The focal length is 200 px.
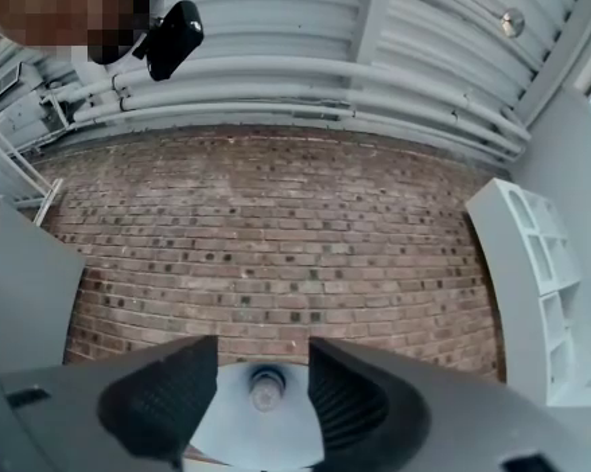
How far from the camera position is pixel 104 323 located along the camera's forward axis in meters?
0.60

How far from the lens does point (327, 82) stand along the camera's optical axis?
4.327 ft

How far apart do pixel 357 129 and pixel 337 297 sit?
124.1cm

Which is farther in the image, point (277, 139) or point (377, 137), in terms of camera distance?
point (377, 137)

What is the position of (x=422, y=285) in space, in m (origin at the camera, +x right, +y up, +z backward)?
(0.618, -0.238, -0.924)

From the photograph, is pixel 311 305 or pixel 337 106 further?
pixel 337 106

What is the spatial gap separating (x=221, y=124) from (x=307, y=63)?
700mm

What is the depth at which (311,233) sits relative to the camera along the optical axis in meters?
0.96

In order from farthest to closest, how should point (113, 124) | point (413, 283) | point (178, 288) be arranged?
point (113, 124) > point (413, 283) > point (178, 288)

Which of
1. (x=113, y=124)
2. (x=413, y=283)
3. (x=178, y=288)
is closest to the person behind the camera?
(x=178, y=288)

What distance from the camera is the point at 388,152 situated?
1354mm

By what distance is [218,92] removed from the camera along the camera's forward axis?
101.6 cm

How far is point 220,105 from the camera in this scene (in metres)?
1.09

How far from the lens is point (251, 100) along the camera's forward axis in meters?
1.12

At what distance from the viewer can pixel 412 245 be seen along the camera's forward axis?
3.341ft

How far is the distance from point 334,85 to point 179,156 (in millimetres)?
1238

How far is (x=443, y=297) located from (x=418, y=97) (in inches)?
59.20

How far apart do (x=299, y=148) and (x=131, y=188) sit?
1050mm

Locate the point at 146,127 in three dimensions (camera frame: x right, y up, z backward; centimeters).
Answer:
(-111.7, 85.0, -118.5)

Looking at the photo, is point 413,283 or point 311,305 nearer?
point 311,305

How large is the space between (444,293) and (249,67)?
158.4 cm

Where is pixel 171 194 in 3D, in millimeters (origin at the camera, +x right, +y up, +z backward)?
(-649, 224, -938)

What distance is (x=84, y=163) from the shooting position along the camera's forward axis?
0.96 meters
